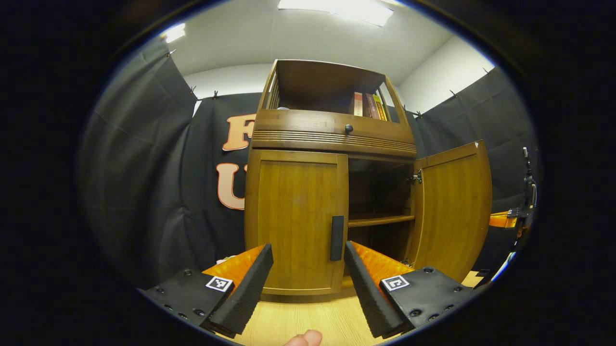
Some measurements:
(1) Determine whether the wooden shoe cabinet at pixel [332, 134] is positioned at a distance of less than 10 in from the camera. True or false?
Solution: false
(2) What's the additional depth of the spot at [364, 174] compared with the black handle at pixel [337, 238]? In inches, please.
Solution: 16.7 in
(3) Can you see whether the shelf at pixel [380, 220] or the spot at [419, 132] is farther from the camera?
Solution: the spot at [419, 132]
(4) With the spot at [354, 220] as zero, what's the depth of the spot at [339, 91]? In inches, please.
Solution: 11.6 in
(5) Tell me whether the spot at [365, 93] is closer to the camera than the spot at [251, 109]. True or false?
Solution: true
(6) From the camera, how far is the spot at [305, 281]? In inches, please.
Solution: 13.9 in
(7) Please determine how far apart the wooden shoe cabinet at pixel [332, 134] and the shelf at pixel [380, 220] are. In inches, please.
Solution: 13.6 in
